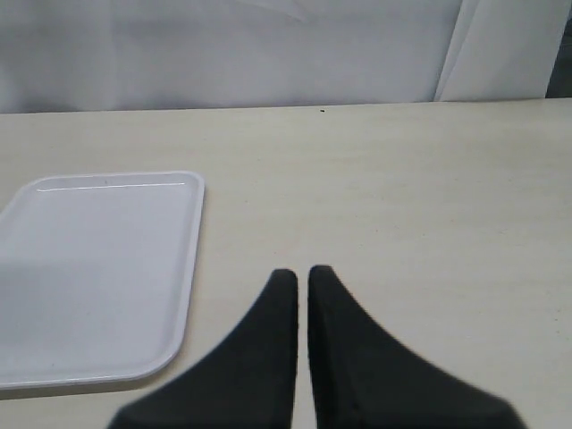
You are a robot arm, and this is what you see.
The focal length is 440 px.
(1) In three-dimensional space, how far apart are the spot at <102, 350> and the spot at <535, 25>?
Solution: About 67.4 cm.
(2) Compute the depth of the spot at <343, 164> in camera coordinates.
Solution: About 55.3 cm.
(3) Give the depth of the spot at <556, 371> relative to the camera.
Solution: About 31.0 cm.
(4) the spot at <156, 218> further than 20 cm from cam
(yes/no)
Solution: Yes.
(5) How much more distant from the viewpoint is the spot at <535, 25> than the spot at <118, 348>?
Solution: About 29.8 cm.
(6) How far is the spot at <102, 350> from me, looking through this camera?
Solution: About 32.7 cm.
